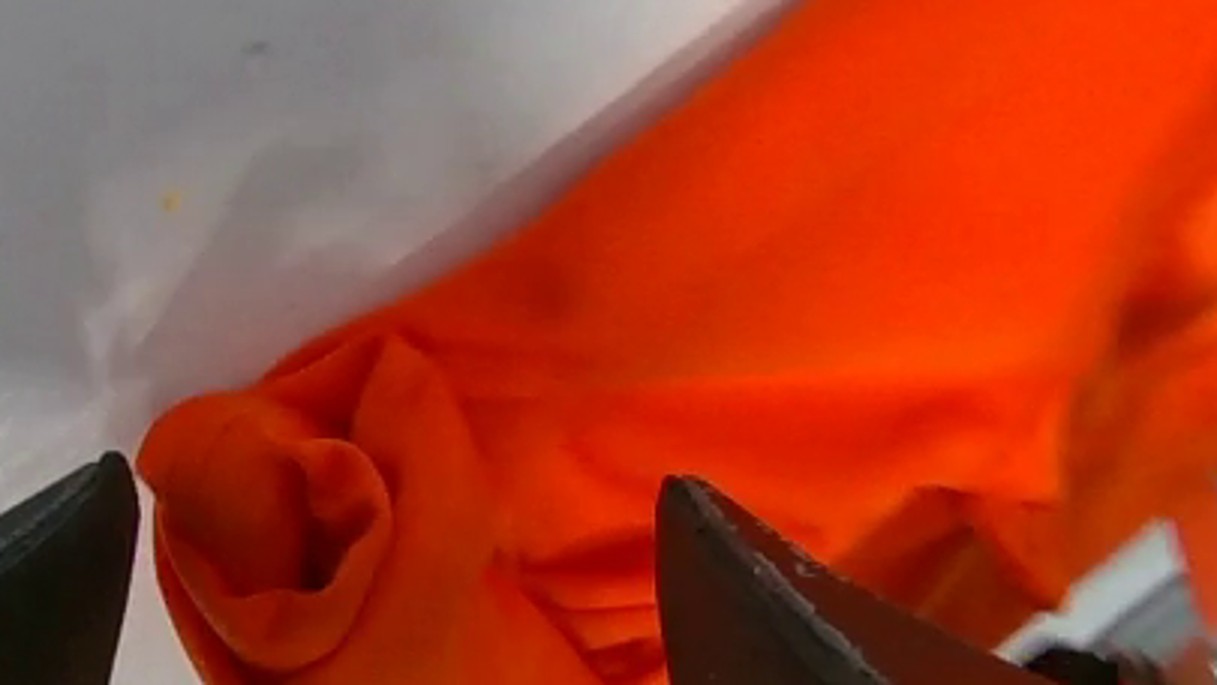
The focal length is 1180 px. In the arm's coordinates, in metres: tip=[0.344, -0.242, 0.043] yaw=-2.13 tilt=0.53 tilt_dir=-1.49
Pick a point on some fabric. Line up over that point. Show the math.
Fabric: pixel (1029, 226)
Where the gripper would land: (356, 439)
Error right in the picture: about 0.123 m
Error up in the picture: about 0.006 m
Picture right, in the arm's axes = (cos(yaw), sin(yaw)) = (cos(-2.13), sin(-2.13)) = (-0.531, -0.848)
Picture up, in the arm's axes = (-sin(yaw), cos(yaw)) = (0.848, -0.531)
Move = error right * picture right + error up * picture up = 0.123 * (-0.531, -0.848) + 0.006 * (0.848, -0.531) = (-0.060, -0.107) m
Target = tip + move = (0.344, -0.242) + (-0.060, -0.107) = (0.284, -0.349) m
Length of the move = sqrt((-0.060)^2 + (-0.107)^2) = 0.123 m
Lined up before the move (within 0.02 m)? 0.123 >= 0.02, so no
